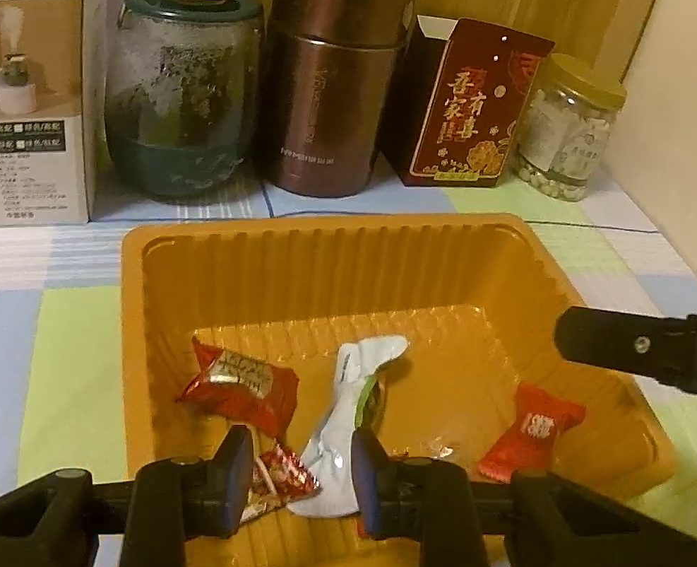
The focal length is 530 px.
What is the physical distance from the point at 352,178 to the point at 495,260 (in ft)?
0.487

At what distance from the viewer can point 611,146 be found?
628 mm

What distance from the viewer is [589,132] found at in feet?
1.597

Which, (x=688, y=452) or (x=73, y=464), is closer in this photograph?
(x=73, y=464)

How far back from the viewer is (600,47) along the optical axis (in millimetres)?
540

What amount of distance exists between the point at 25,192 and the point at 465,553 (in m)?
0.373

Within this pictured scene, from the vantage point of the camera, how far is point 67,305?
30.5cm

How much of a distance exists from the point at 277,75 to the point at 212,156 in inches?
3.26

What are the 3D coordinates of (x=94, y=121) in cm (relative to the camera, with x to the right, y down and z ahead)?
(-17.9, -11.9, 33.5)

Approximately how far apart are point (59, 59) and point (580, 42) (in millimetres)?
534

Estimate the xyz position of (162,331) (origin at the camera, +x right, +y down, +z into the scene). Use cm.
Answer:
(-9.8, 2.5, 26.8)

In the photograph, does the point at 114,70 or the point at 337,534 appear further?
the point at 114,70

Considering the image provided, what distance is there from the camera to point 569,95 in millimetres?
478

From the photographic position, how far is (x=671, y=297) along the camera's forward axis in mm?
465

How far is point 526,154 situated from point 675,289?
216 mm

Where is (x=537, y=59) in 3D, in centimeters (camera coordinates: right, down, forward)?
(17.2, -20.2, 42.6)

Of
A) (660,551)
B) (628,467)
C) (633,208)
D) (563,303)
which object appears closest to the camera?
(660,551)

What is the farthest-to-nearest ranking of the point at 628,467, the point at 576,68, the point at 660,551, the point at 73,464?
the point at 576,68 > the point at 628,467 > the point at 73,464 > the point at 660,551

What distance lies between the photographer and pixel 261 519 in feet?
0.787

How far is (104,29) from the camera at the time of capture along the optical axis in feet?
1.050

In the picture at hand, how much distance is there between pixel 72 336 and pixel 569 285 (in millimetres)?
314

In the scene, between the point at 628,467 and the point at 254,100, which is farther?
the point at 254,100

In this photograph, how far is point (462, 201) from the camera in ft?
1.611
